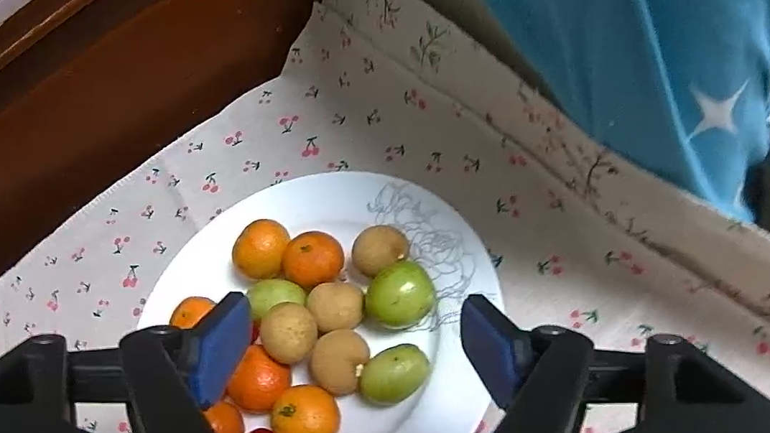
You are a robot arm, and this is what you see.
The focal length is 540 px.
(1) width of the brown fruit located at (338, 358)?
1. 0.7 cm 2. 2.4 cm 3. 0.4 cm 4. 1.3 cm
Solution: 2
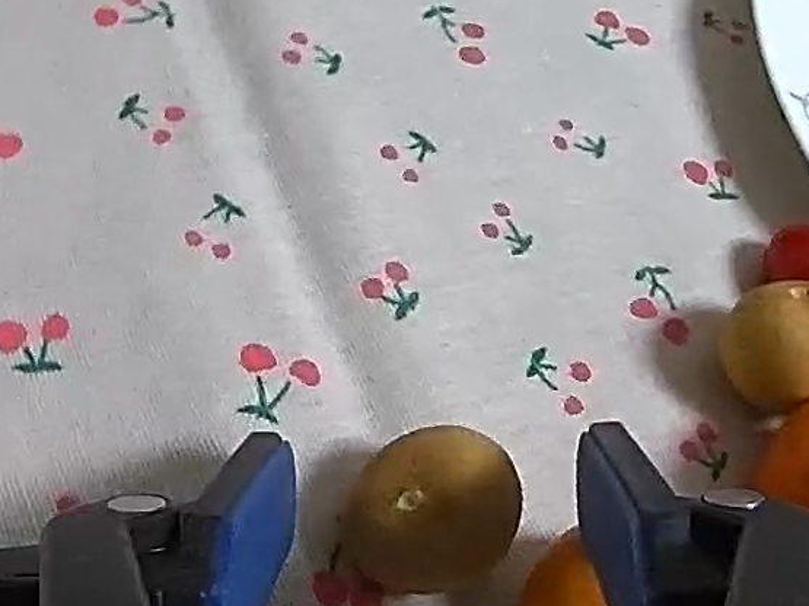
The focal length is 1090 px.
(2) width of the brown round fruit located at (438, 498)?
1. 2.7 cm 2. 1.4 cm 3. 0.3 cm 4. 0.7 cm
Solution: 1
